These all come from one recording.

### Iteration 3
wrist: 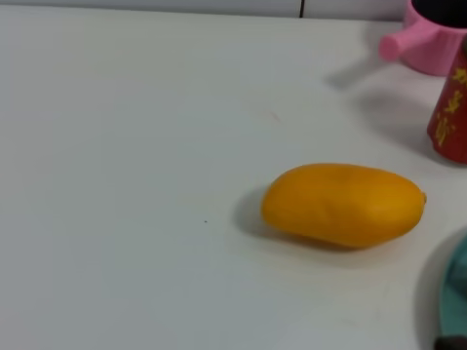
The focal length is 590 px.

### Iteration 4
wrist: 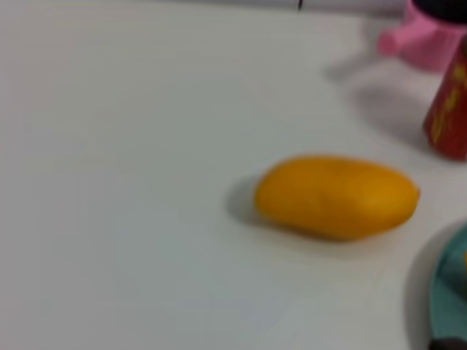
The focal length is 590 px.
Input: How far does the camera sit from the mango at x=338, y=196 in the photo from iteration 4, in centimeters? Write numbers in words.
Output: Forty-three centimetres.
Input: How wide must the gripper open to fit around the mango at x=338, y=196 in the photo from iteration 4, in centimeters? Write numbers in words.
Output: Six centimetres.
